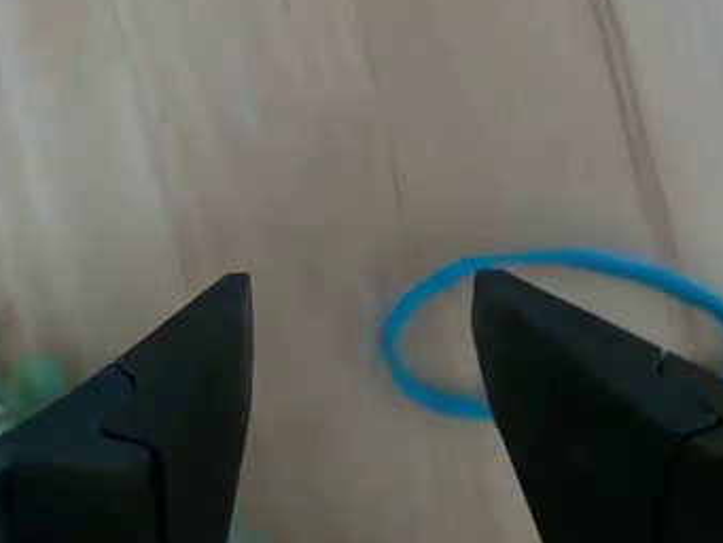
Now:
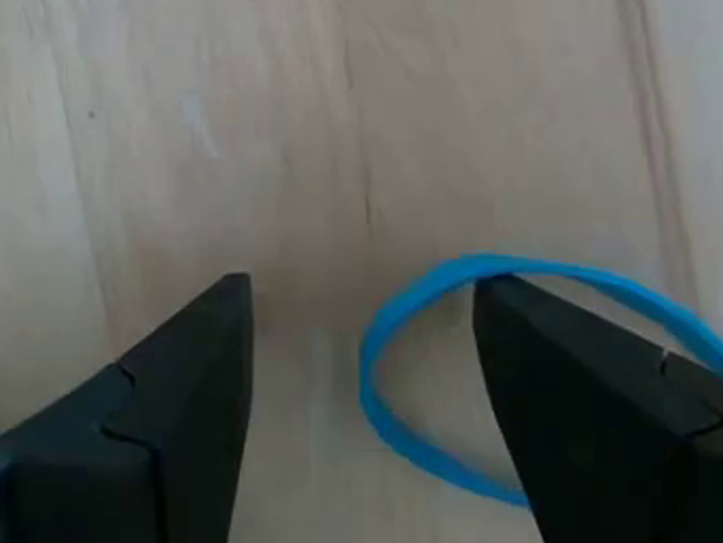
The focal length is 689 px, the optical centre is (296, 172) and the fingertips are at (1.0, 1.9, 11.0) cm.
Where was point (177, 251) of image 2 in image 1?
[240, 222]
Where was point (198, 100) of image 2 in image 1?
[249, 102]
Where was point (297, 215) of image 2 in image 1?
[337, 189]
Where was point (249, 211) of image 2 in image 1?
[297, 187]
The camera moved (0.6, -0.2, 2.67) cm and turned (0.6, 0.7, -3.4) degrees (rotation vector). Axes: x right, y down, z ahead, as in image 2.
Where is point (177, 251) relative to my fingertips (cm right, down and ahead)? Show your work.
In image 1: (240, 222)
Lens distortion: small
With the camera's turn undone = (240, 222) rotated by (-0.6, -0.7, 3.4) degrees = (228, 226)
Parallax in x = 228 - 177 = 51 px
Pixels from centre = 228 - 296 = -68 px
Depth = (focal length · move right - pixels from centre · move ahead) / parallax = (689 · 0.6 - (-68) · 2.67) / 51 = (413.4 - (-181.56)) / 51 = 594.96 / 51 = 11.7 cm
Right of the camera = (x - centre x) · depth / focal length = (177 - 296) · 11.7 / 689 = -2.0 cm
Down from the camera = (y - centre y) · depth / focal length = (251 - 172) · 11.7 / 689 = 1.3 cm
From the fingertips = (right, down, depth) - fingertips = (-2.0, 1.3, 11.7) - (1.0, 1.9, 11.0) = (-3.0, -0.6, 0.7) cm
Between the fingers? maybe
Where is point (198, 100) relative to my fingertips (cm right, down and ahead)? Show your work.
In image 1: (249, 102)
Lens distortion: small
With the camera's turn undone = (249, 102) rotated by (-0.6, -0.7, 3.4) degrees = (245, 106)
Parallax in x = 245 - 198 = 47 px
Pixels from centre = 245 - 296 = -51 px
Depth = (focal length · move right - pixels from centre · move ahead) / parallax = (689 · 0.6 - (-51) · 2.67) / 47 = (413.4 - (-136.17)) / 47 = 549.57 / 47 = 11.7 cm
Right of the camera = (x - centre x) · depth / focal length = (198 - 296) · 11.7 / 689 = -1.7 cm
Down from the camera = (y - centre y) · depth / focal length = (100 - 172) · 11.7 / 689 = -1.2 cm
From the fingertips = (right, down, depth) - fingertips = (-1.7, -1.2, 11.7) - (1.0, 1.9, 11.0) = (-2.7, -3.1, 0.7) cm
Between the fingers? no
